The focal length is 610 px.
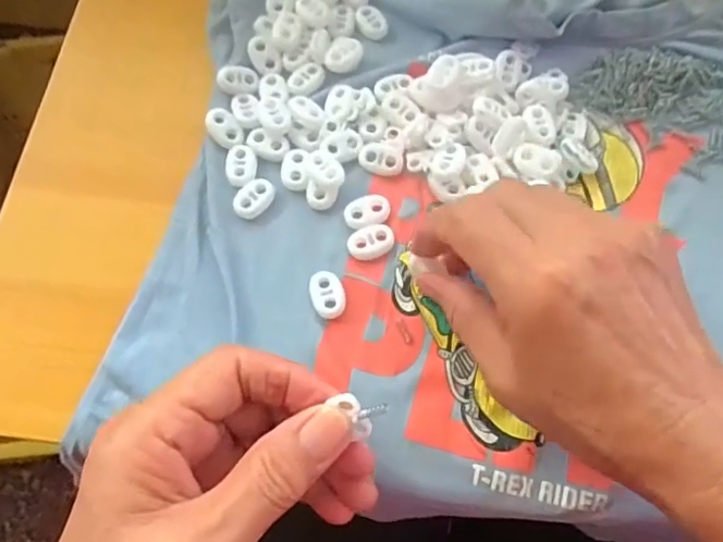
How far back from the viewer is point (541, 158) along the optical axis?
0.298m

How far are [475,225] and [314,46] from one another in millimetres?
161

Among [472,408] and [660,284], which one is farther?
[472,408]

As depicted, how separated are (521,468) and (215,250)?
0.169 m

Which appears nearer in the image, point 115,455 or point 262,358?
point 115,455

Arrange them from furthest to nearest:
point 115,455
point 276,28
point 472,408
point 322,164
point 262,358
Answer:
point 276,28, point 322,164, point 472,408, point 262,358, point 115,455

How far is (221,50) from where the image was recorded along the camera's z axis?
33.3cm

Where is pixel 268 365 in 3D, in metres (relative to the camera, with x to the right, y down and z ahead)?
(-0.032, 0.033, 0.212)

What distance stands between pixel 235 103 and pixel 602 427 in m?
0.233

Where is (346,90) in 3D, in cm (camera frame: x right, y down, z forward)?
(-0.8, -9.4, 32.1)

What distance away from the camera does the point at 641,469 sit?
0.204 m

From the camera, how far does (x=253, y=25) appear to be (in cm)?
33.7

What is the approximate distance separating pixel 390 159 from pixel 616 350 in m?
0.151

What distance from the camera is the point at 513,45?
334mm

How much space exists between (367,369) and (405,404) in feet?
0.074

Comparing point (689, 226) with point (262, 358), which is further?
point (689, 226)

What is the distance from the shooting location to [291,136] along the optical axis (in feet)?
1.031

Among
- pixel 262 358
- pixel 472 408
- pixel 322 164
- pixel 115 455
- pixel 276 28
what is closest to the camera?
pixel 115 455

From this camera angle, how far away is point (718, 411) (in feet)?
0.663

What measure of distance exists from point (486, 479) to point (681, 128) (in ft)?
0.687

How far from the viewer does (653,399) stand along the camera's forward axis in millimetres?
201

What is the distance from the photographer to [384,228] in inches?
11.63

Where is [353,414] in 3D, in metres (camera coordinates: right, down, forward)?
(-0.003, 0.049, 0.210)
